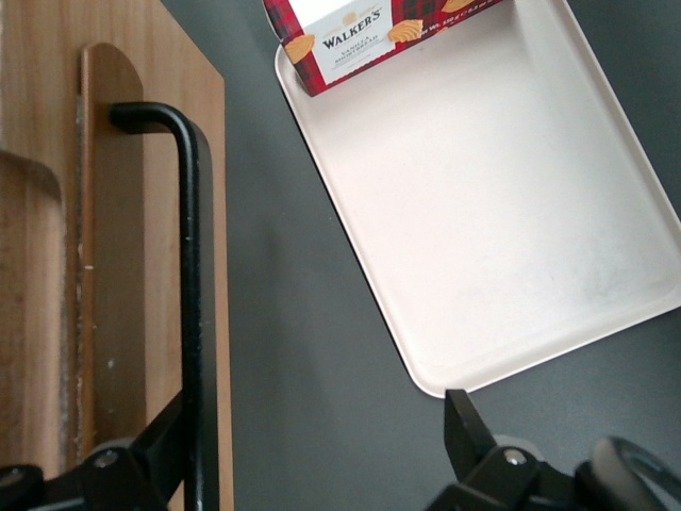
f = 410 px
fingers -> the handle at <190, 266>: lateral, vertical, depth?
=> 1.5 inches to the left, then 2.1 inches up, then 0.8 inches back
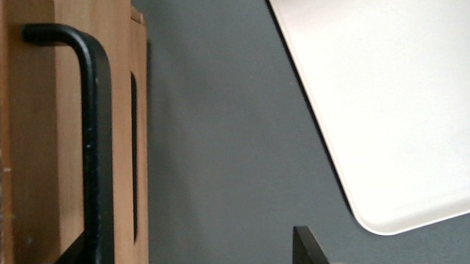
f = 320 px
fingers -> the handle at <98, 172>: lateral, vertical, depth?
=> 1.4 inches to the left, then 1.5 inches up, then 1.0 inches back
